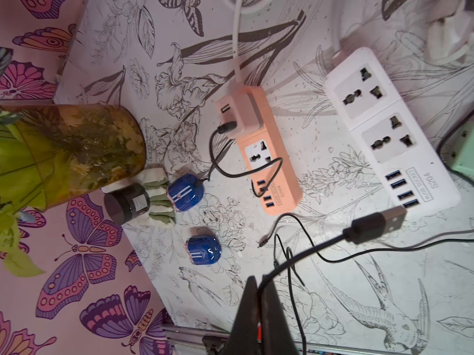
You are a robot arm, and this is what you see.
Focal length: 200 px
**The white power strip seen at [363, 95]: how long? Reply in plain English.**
Taking its longest dimension, the white power strip seen at [363, 95] measures about 0.158 metres.

